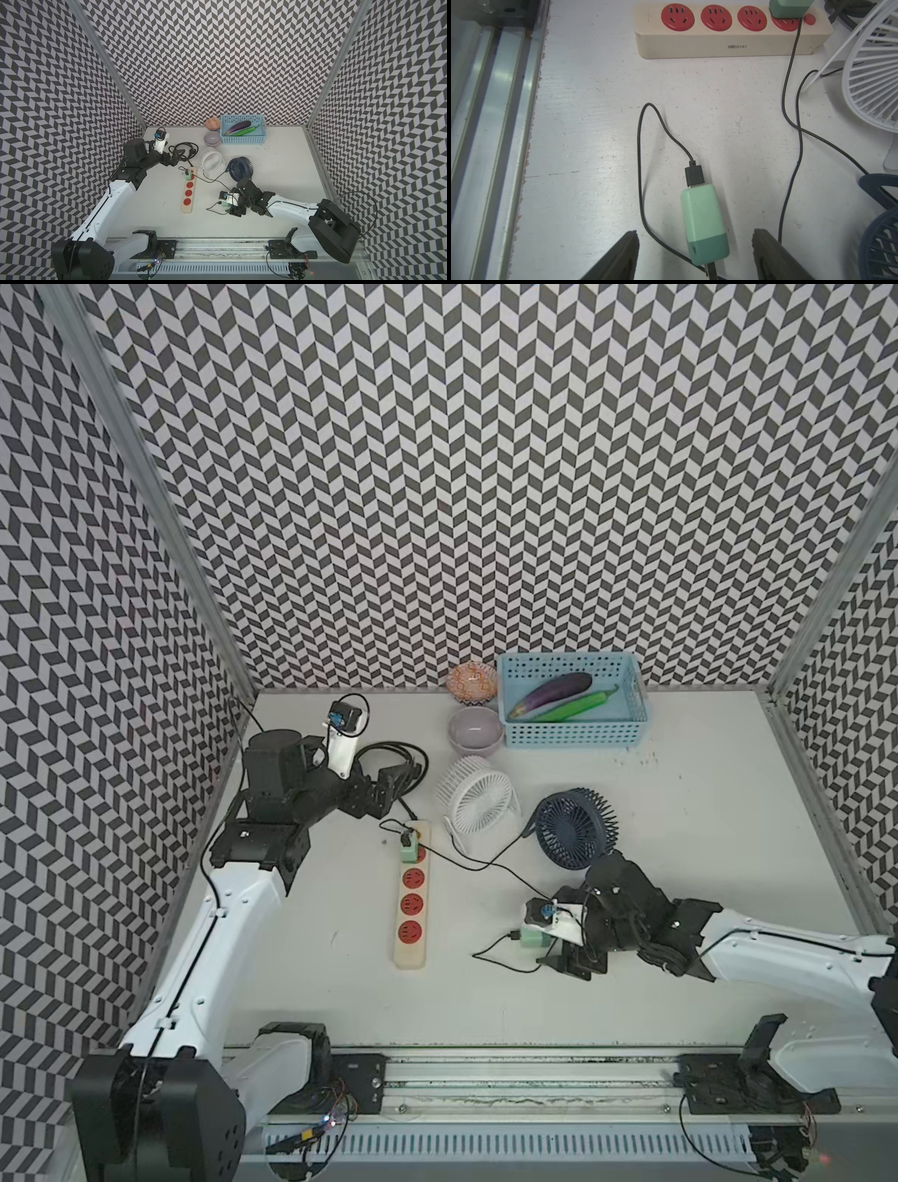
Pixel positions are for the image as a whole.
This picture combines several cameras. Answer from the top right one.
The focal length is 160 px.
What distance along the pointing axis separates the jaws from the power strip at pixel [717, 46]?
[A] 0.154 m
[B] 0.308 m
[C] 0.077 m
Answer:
[A] 0.154 m
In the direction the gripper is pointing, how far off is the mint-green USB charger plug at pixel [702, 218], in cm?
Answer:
1.7 cm.
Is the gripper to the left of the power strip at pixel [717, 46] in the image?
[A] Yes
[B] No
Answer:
[A] Yes
